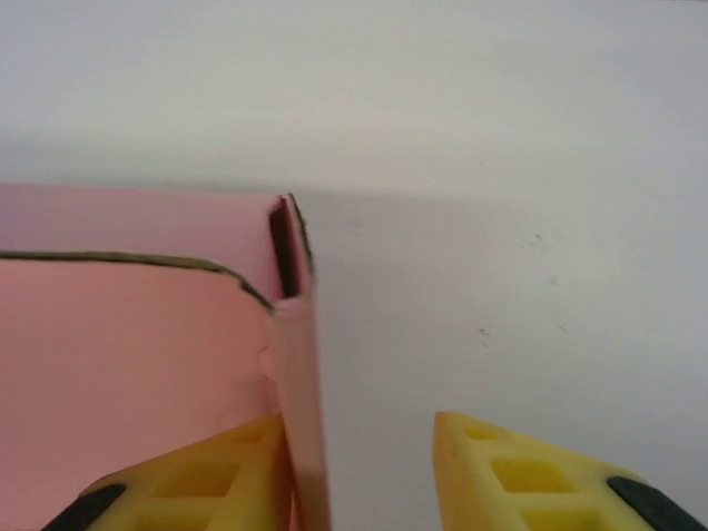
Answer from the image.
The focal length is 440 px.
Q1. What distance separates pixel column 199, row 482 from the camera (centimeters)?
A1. 7.3 cm

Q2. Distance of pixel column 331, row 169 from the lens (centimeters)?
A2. 28.4 cm

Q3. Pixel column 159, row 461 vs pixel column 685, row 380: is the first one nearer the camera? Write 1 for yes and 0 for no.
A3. 1

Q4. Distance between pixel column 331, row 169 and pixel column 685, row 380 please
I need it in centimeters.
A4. 22.9 cm

